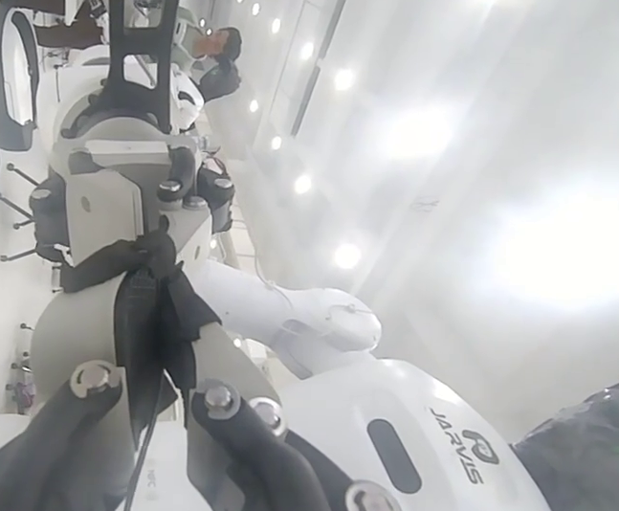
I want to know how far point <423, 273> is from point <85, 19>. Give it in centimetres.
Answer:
380.6 centimetres
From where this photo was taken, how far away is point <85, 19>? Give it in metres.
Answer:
2.357 metres
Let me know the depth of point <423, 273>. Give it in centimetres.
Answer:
489.8 centimetres
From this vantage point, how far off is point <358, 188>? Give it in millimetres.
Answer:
5552 millimetres
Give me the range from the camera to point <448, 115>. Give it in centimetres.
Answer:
488.7 centimetres
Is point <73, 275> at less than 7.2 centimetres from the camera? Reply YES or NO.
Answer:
NO
